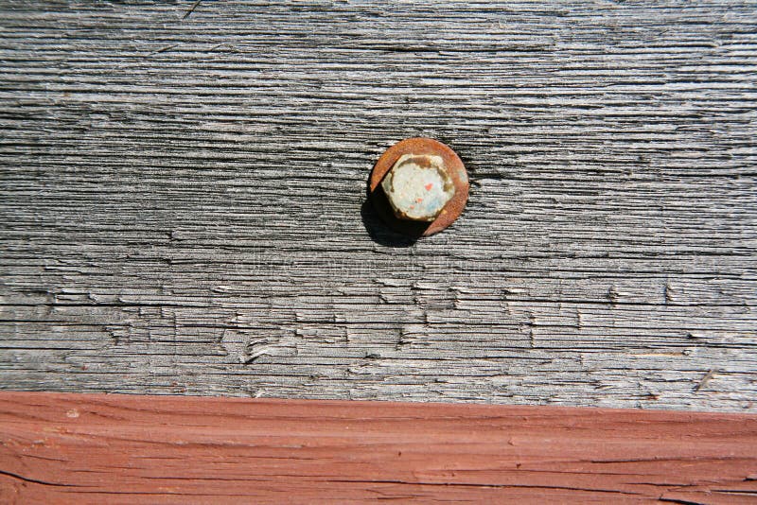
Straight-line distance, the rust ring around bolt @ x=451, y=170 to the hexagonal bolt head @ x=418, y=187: 1.1 cm.
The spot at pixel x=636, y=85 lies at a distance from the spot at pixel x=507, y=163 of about 4.0 cm.
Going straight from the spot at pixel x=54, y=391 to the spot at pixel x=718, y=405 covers 18.2 cm.
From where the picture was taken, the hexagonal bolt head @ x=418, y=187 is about 15.6 cm away.
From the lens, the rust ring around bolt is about 16.0 cm away.
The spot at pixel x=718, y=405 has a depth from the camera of 16.1 cm.
